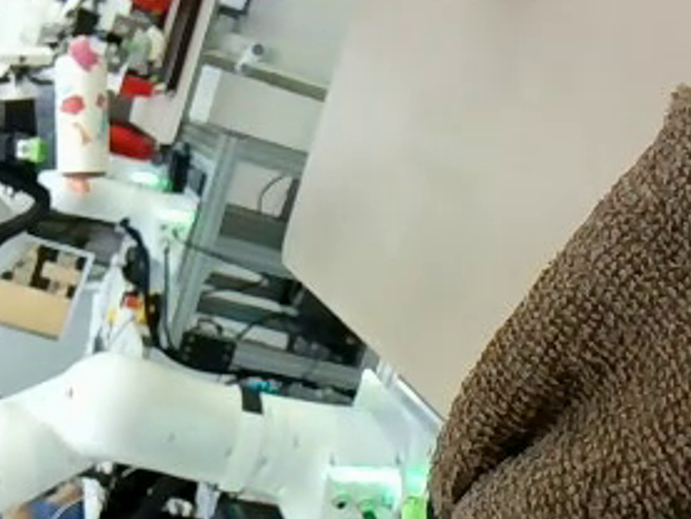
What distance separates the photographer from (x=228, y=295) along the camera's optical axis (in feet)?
8.466

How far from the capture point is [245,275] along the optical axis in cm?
263.2

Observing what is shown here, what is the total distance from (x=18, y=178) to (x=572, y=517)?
910 millimetres

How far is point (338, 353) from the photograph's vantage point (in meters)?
2.582

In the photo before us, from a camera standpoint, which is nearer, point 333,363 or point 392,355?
point 392,355

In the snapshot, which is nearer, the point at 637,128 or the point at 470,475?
the point at 470,475

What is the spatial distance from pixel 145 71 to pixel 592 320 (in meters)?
2.595

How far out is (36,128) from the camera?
0.914 metres

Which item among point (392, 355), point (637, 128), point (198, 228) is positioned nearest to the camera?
point (637, 128)

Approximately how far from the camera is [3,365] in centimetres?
547.5

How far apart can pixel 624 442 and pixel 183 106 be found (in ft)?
7.043

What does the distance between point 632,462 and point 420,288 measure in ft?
2.111

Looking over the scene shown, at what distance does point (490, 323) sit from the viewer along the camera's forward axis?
632 millimetres

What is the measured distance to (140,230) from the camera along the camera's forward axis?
2.361m

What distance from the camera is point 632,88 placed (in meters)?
0.538

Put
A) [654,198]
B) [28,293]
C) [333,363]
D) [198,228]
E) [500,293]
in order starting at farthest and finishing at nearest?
1. [28,293]
2. [333,363]
3. [198,228]
4. [500,293]
5. [654,198]

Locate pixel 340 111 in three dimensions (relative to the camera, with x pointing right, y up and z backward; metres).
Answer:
(-0.005, 0.172, -1.046)

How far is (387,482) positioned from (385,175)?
32.8 cm

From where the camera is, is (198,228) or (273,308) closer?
(198,228)

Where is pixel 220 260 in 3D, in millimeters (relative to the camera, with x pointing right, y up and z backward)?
(-320, -2, -2325)

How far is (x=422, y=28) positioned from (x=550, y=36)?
24.3 cm

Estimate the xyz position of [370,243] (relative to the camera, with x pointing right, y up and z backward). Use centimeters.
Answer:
(2.4, 1.6, -87.0)

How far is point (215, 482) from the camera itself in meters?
0.918
